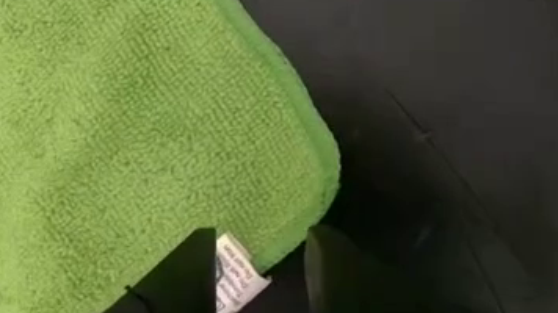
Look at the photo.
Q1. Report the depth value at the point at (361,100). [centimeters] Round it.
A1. ~14 centimeters

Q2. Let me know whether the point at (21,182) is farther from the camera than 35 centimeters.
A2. No

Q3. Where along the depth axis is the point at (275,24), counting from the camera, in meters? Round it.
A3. ~0.14 meters

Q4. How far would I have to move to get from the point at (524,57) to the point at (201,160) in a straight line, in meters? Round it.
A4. ~0.09 meters

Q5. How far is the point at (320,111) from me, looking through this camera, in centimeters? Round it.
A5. ~14 centimeters

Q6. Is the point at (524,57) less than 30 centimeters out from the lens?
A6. Yes

